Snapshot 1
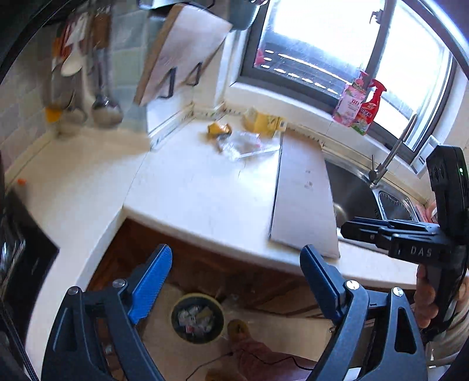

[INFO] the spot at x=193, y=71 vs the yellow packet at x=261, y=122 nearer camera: The spot at x=193, y=71
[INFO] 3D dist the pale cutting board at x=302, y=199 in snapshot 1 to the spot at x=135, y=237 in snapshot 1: 43.5 cm
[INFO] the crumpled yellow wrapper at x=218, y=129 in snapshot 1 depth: 49.5 cm
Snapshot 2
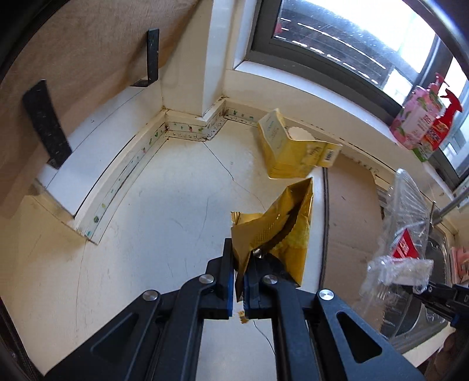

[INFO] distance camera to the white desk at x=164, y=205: 24.6 cm
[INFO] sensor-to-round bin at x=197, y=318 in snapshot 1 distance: 75.4 cm
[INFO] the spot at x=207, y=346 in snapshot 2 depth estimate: 15.7 cm
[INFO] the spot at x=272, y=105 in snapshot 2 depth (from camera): 34.6 cm
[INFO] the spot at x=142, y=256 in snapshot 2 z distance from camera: 20.3 cm
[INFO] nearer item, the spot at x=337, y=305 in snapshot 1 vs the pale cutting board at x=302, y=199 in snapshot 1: The spot at x=337, y=305 in snapshot 1
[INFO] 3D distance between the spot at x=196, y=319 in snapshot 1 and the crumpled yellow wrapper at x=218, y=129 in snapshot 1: 85.6 cm
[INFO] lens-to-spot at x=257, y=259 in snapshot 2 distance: 8.9 cm
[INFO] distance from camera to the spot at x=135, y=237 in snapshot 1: 42.5 cm
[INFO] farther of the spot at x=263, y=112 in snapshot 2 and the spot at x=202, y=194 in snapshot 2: The spot at x=263, y=112 in snapshot 2
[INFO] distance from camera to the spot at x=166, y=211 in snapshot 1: 32.3 cm
